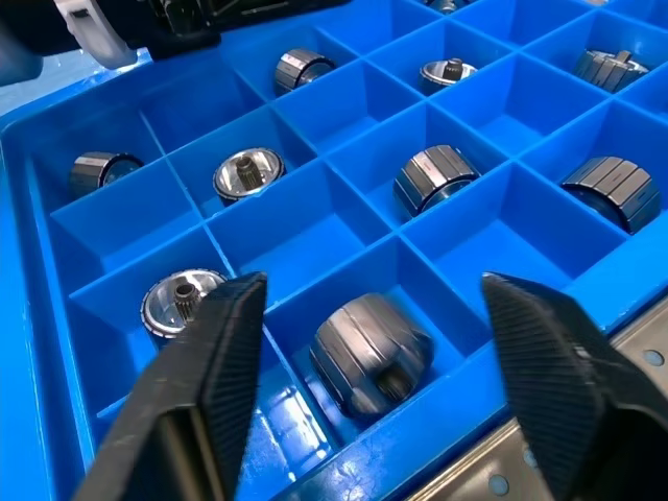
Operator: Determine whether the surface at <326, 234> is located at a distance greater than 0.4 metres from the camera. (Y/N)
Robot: N
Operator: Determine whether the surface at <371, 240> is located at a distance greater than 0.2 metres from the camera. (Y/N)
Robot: N
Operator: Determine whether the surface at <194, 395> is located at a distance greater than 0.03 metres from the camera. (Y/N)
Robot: Y
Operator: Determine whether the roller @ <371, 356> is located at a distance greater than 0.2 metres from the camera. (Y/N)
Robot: N
